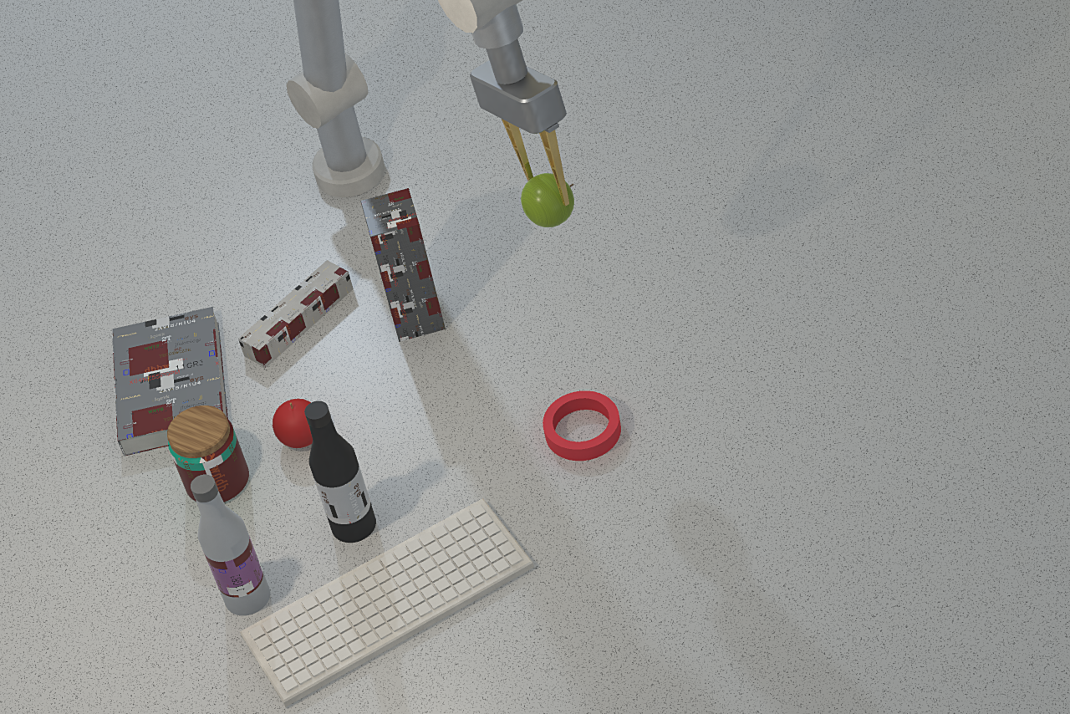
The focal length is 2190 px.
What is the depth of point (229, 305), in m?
3.179
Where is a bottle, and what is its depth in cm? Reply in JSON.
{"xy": [229, 551], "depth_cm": 269.9}
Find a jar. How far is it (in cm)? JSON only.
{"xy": [207, 450], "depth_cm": 284.8}
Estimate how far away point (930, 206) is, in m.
3.115
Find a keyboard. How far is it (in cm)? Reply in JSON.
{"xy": [384, 601], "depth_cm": 275.7}
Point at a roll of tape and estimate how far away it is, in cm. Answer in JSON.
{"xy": [586, 446], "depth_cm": 287.3}
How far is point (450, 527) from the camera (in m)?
2.822
